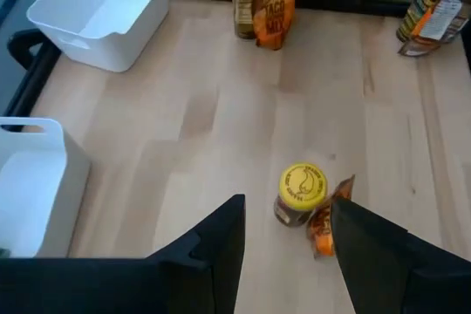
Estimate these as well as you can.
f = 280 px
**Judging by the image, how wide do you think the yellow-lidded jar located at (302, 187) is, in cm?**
4.5 cm

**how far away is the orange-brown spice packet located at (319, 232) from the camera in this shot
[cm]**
31.7 cm

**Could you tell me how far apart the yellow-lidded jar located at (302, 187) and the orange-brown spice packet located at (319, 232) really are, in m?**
0.070 m

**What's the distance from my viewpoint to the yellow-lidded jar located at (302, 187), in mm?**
281 mm

